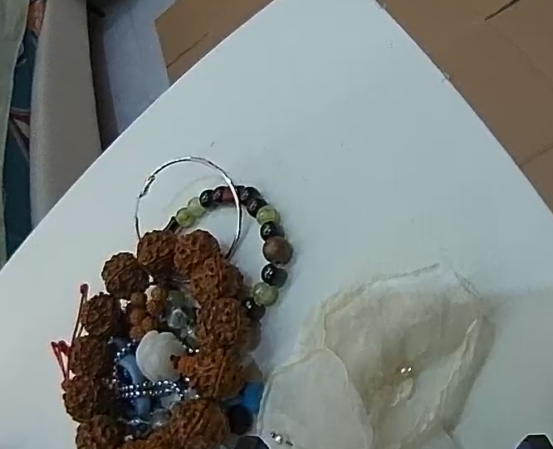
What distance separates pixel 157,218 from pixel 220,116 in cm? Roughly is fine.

5

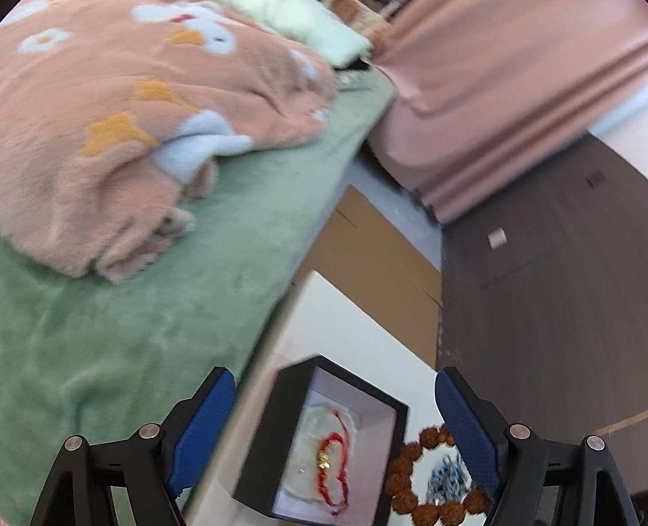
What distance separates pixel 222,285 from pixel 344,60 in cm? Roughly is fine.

63

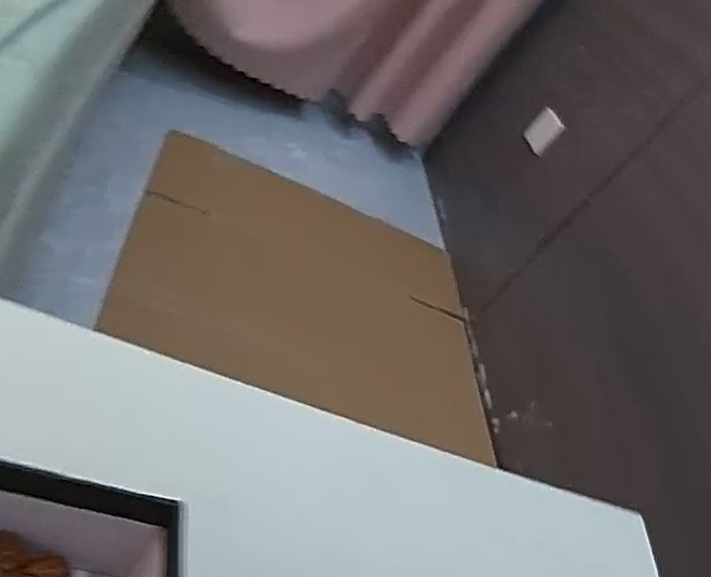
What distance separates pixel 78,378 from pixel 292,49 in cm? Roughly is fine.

129

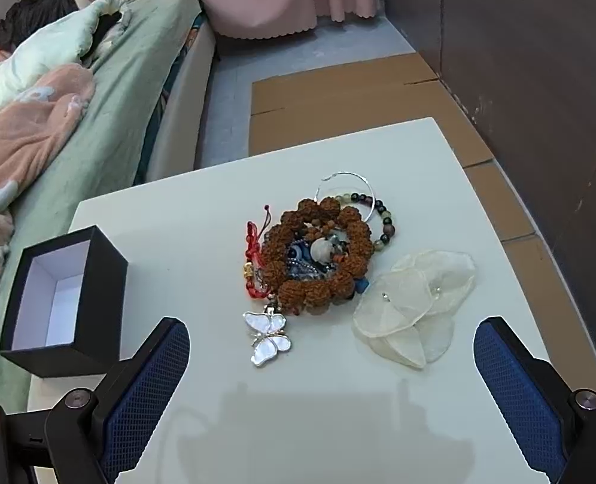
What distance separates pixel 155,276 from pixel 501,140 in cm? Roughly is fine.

84

